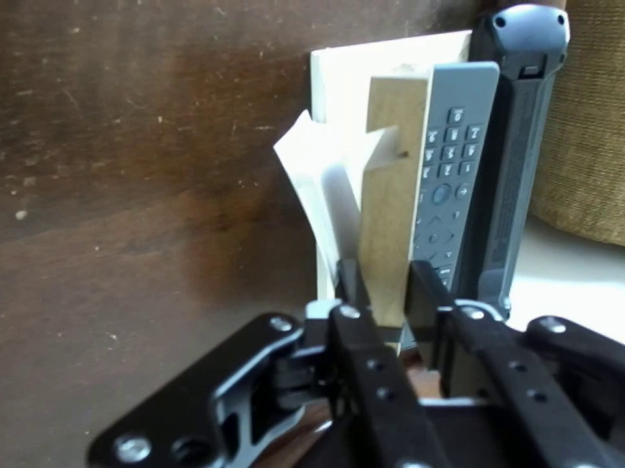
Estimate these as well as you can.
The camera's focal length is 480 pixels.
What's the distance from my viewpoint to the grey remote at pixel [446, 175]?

24.8 cm

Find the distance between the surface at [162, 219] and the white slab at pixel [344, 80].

10.4 cm

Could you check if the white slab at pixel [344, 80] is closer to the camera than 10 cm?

no

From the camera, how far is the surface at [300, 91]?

21.6 cm

